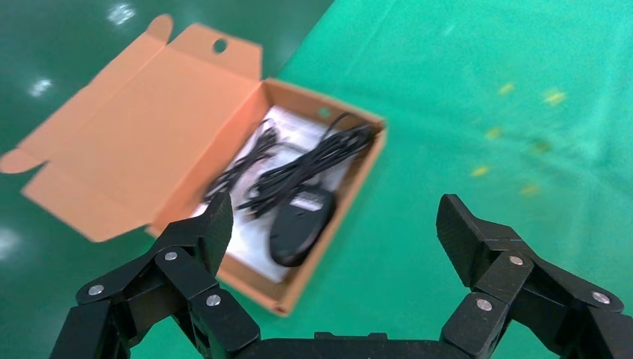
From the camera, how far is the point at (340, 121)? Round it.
I'd estimate 39 cm.
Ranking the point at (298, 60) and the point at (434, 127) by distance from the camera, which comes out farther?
The point at (298, 60), I'd say.
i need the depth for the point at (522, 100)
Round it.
Somewhere near 38 cm.
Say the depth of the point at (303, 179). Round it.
37 cm or so.
